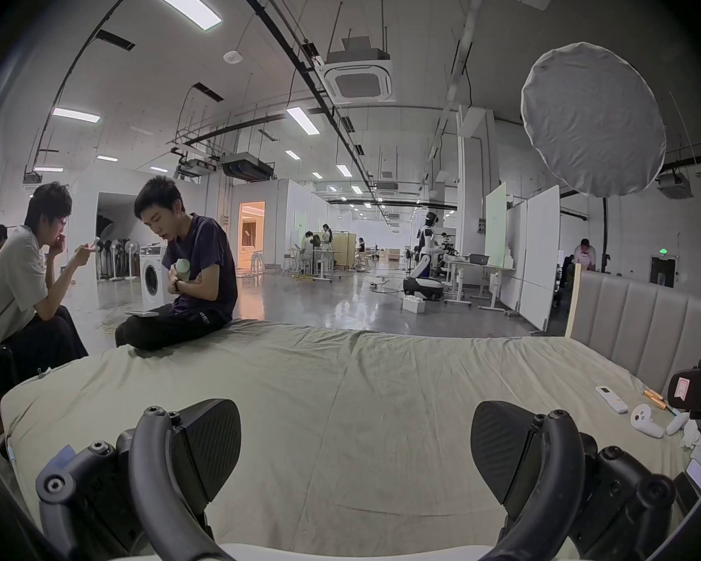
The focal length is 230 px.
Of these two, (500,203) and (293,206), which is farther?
(293,206)

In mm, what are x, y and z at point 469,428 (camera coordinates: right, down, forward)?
(249, 310, 387)

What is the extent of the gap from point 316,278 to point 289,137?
15.076ft

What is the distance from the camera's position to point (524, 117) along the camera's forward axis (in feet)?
2.601

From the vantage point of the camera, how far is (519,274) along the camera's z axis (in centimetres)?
300.0

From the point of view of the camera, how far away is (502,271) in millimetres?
3669

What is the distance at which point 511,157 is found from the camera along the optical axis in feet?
16.938

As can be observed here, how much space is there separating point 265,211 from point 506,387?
7.507m

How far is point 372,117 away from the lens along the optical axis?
571.8 cm

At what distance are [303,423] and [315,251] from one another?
19.240 ft

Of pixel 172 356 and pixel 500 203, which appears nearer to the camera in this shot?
pixel 172 356

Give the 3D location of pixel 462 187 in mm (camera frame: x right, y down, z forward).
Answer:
(2853, -2435, 5329)

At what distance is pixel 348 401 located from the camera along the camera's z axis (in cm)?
50.0

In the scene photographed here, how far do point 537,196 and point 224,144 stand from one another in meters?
7.833

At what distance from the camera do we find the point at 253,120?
166.99 inches

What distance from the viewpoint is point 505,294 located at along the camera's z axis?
3.511 m

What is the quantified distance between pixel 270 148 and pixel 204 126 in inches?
89.03

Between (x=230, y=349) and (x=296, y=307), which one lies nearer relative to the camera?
(x=230, y=349)

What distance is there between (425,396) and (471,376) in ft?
0.644

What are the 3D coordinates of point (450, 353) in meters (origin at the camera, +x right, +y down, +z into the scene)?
(0.360, 0.262, 0.772)

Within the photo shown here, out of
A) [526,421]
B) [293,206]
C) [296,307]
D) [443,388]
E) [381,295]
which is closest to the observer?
[526,421]

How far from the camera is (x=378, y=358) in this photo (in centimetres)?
74.0

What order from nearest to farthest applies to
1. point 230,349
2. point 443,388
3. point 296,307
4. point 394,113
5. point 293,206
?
1. point 443,388
2. point 230,349
3. point 296,307
4. point 394,113
5. point 293,206
